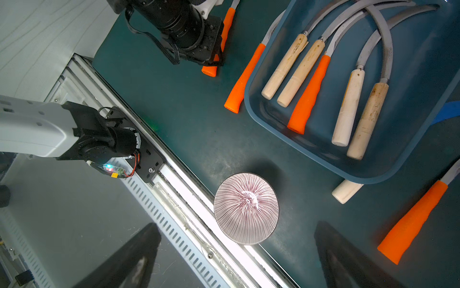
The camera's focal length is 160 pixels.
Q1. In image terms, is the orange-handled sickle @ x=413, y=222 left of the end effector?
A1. no

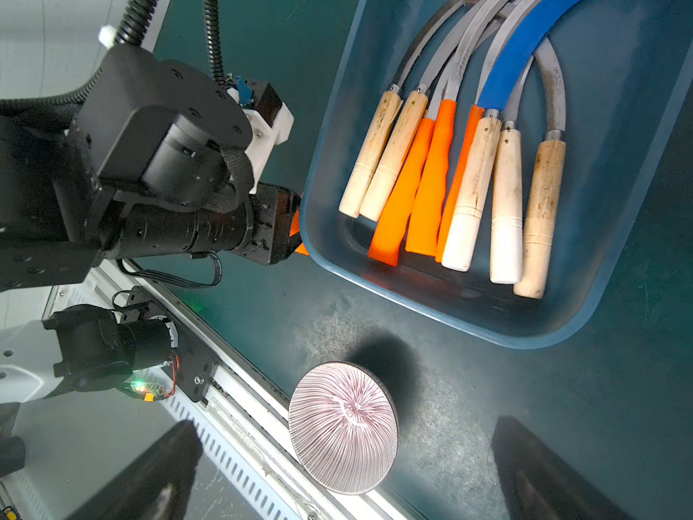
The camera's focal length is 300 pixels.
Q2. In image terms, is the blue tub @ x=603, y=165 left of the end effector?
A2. no

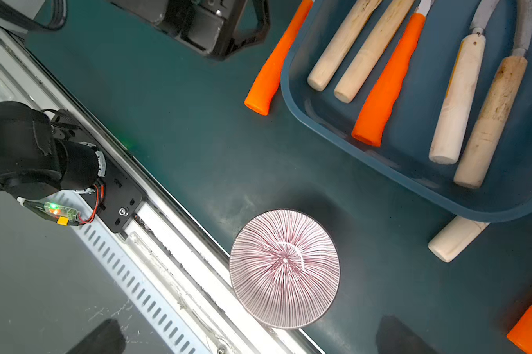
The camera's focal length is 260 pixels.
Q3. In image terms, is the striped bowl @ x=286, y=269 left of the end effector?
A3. no

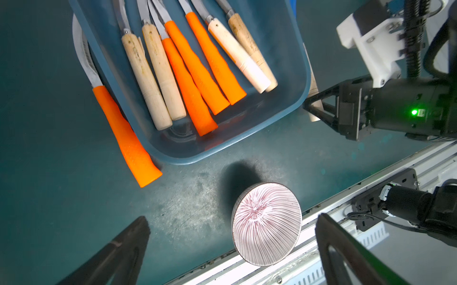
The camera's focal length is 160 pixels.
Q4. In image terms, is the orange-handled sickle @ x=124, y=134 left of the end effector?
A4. yes

